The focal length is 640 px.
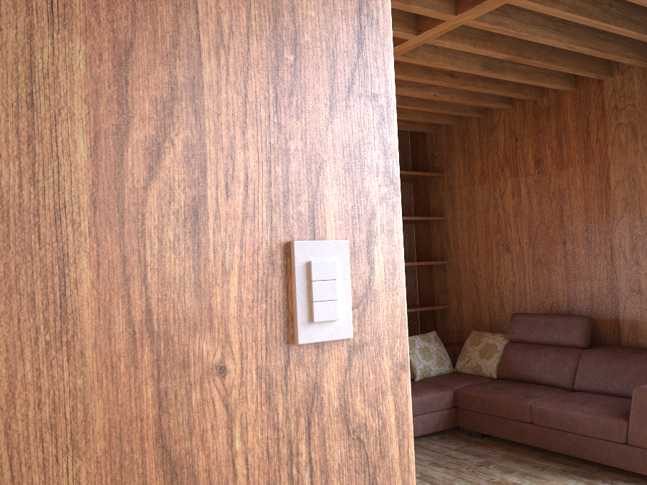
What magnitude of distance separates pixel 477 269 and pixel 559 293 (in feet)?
2.62

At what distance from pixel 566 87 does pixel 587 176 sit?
0.62m

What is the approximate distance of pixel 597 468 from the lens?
3375 millimetres

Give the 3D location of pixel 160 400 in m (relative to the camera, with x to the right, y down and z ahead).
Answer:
(-0.17, 0.17, 0.68)

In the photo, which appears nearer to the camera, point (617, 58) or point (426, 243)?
point (617, 58)

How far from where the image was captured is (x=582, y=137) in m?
4.28

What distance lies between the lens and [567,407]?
352 cm

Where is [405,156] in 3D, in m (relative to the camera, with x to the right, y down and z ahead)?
(0.75, -0.79, 5.79)

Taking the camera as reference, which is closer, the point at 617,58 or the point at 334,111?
the point at 334,111

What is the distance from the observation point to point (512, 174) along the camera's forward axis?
15.7 ft

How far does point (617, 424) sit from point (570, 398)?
0.44m

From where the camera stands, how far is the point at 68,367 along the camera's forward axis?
2.08ft

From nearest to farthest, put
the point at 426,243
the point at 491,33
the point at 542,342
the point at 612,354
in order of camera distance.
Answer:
the point at 491,33 → the point at 612,354 → the point at 542,342 → the point at 426,243

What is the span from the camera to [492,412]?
13.0ft

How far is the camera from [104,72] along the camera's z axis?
26.4 inches

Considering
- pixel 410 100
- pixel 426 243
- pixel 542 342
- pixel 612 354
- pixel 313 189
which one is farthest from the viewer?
pixel 426 243

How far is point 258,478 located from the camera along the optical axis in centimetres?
73

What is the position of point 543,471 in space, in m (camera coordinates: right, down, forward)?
(1.18, 1.23, 3.38)

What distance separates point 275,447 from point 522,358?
389 cm

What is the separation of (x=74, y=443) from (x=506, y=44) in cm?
345

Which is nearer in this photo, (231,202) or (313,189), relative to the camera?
(231,202)

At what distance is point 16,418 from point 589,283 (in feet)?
13.8

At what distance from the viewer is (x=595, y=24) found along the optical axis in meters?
3.13
